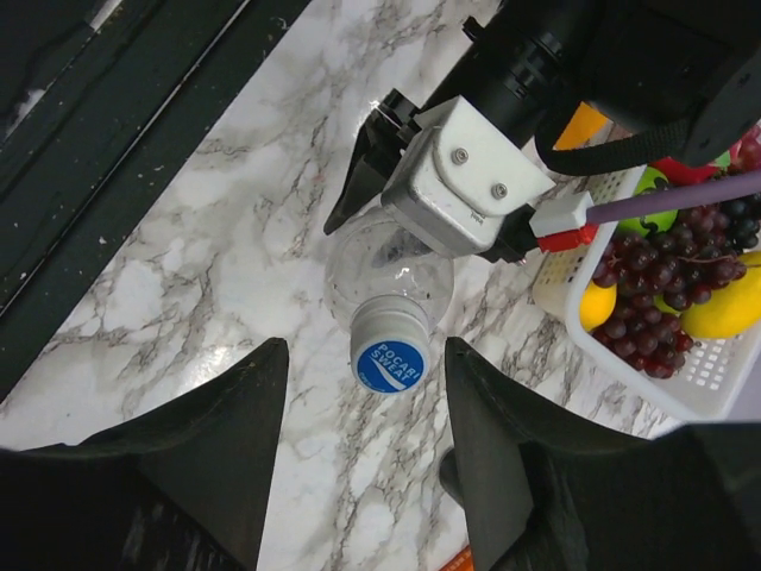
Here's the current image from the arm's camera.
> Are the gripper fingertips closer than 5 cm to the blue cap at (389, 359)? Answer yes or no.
yes
